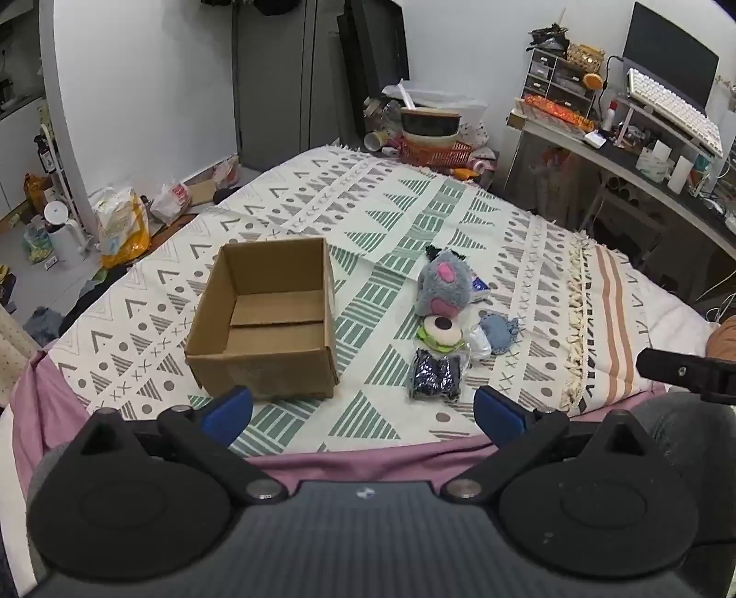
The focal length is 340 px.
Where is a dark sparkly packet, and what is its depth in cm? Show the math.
Position in the image: (435, 375)
Endpoints: (408, 372), (461, 381)
Size in pixels = √((461 - 408)² + (381 - 372)²) = 54 px
Actual size ≈ 6.6 cm
Distance from the camera = focal length × actual size / size in pixels = 340 × 6.6 / 54 = 41.6 cm
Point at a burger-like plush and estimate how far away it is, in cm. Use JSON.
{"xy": [439, 334], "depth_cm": 44.3}
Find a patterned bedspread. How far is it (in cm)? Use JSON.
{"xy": [368, 207], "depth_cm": 68.4}
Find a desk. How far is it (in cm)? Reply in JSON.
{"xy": [603, 155], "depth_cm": 57.5}
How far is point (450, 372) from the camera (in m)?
0.41
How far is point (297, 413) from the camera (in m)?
0.38
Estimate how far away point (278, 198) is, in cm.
69.5
